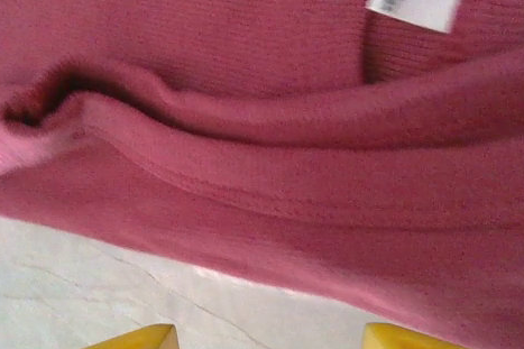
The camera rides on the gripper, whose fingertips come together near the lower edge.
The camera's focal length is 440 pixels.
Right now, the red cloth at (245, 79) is 7.5 cm from the gripper tips.
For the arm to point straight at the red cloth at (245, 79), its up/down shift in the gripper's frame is 4.2 cm up.
